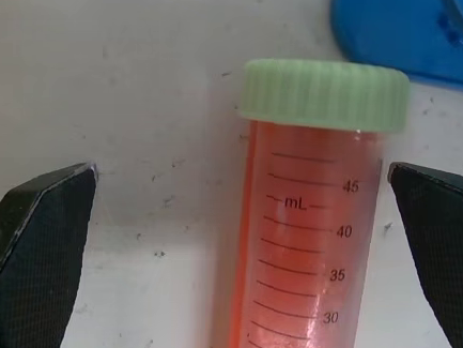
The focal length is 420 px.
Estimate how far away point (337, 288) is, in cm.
9.5
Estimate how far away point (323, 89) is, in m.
0.086
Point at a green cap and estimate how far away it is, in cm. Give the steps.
Position in the image: (298, 92)
Edges: (245, 86), (406, 102)
Size in the image = √((406 - 245)² + (102 - 86)²) = 162 px
Physical size ≈ 3.5 cm
Depth = focal length · physical size / size in the image = 420 · 3.5 / 162 = 9.1 cm
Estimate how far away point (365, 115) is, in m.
0.086
